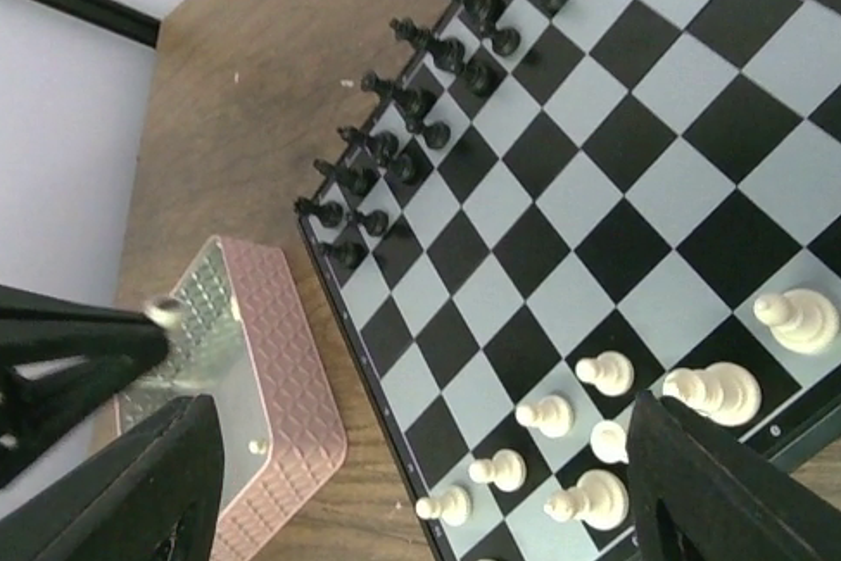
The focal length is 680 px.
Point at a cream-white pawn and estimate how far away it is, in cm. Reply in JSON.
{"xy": [802, 320], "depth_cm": 20.2}
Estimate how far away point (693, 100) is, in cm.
26.1
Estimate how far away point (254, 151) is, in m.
0.553
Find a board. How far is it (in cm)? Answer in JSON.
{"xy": [714, 135], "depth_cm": 25.1}
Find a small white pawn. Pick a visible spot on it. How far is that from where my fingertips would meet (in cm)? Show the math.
Where the fingertips would meet: pixel (424, 438), depth ~ 9.5 cm
Small white pawn: pixel (598, 501), depth ~ 23.7 cm
Forward = object depth - fingertip depth = 23.7 - 9.5 = 14.2 cm
Right of the fingertips ~ 6.4 cm
Down from the fingertips ~ 7.4 cm
Distance = sqrt(forward**2 + right**2 + down**2) = sqrt(14.2**2 + 6.4**2 + 7.4**2) = 17.2 cm
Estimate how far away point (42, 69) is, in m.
0.773
